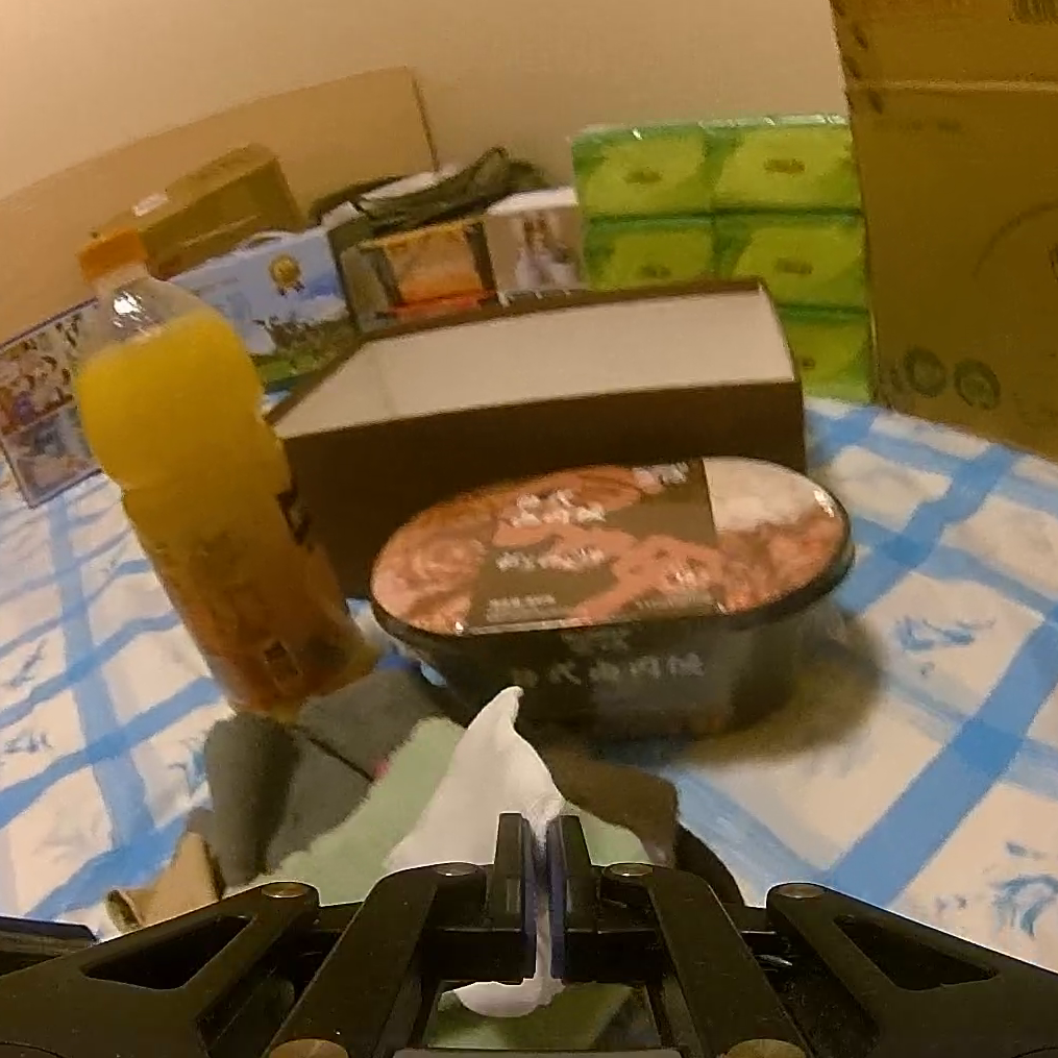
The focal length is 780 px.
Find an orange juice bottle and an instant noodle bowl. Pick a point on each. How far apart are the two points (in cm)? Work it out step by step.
Orange juice bottle: at (164, 385), depth ≈ 29.9 cm
Instant noodle bowl: at (644, 600), depth ≈ 28.9 cm
Gap in the image plane ≈ 22.5 cm
Depth gap = 29.9 - 28.9 = 1.0 cm
Distance = √(gap in the image plane² + depth gap²) = √(22.5² + 1.0²) = 22.5 cm
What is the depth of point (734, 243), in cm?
58.0
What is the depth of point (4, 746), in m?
0.448
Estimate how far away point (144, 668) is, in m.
0.487
